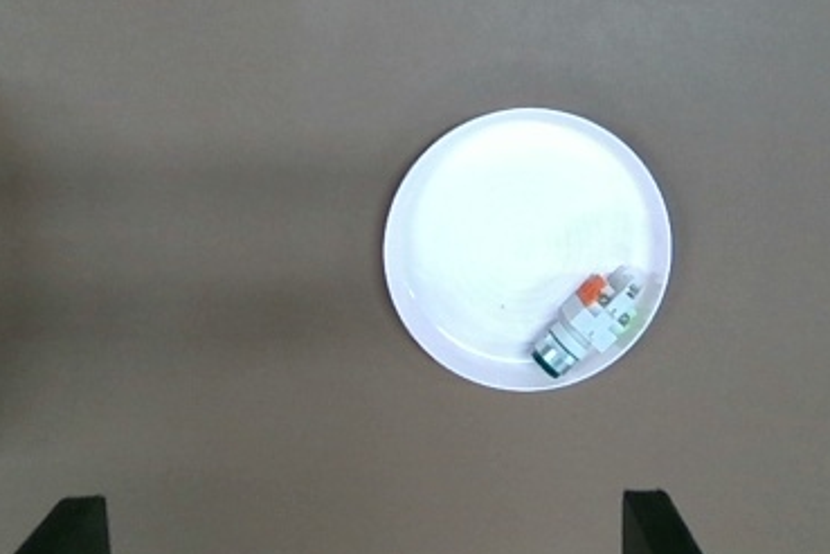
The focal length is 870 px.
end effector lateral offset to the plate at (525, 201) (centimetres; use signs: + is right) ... +8
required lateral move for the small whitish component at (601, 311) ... right
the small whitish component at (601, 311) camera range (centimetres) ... 55
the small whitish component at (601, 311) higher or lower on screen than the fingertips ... higher
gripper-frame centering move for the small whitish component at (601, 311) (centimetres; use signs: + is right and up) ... (+13, -6)
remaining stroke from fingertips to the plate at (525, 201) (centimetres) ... 41
